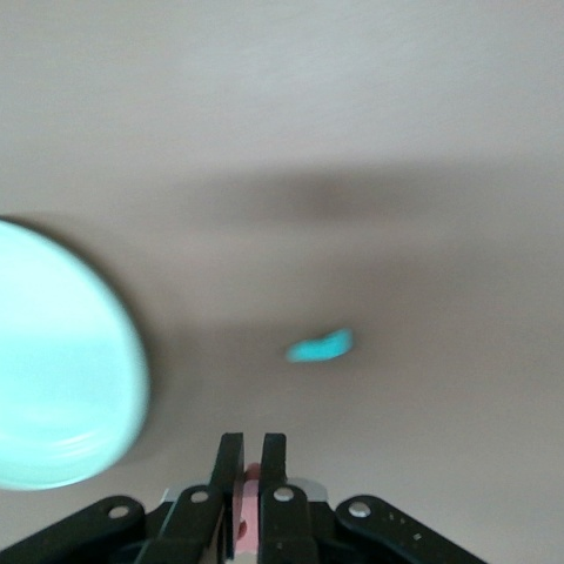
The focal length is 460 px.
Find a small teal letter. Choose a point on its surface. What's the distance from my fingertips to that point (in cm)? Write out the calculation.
Where the fingertips would meet: at (252, 459), depth ≈ 16.4 cm
Small teal letter: at (319, 346), depth ≈ 28.9 cm
Forward = object depth - fingertip depth = 28.9 - 16.4 = 12.5 cm
Right of the fingertips ≈ 3.4 cm
Down from the fingertips ≈ -2.5 cm
Total distance = sqrt(forward^2 + right^2 + down^2) = sqrt(12.5^2 + 3.4^2 + (-2.5)^2) = 13.2 cm
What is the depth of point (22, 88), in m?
0.254
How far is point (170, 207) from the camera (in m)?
0.272
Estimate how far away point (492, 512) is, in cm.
33.2
